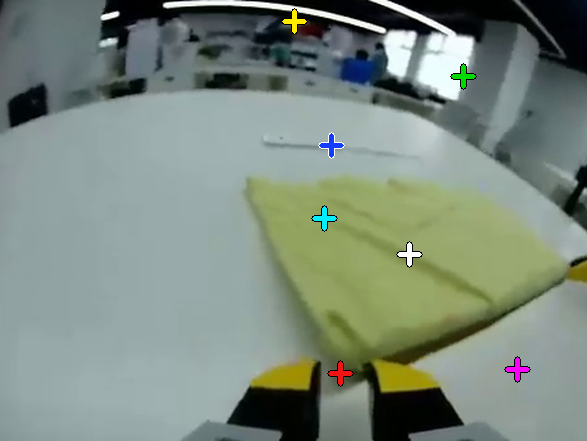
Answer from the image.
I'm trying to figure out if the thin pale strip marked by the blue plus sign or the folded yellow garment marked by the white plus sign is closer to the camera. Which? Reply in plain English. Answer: Going with the folded yellow garment.
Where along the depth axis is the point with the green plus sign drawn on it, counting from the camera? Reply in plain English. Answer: That's 373.1 centimeters.
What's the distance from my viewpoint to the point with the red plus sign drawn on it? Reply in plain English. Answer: Roughly 12.2 centimeters from the viewpoint.
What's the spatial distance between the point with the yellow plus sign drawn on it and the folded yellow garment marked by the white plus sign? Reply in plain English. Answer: Close to 633.0 centimeters.
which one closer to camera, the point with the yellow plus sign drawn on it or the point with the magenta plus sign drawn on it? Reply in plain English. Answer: I'd say the point with the magenta plus sign drawn on it.
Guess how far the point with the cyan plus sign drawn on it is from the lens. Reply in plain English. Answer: Its depth is about 23.5 centimeters.
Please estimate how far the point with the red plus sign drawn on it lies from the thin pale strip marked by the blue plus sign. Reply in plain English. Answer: It's about 36.8 centimeters.
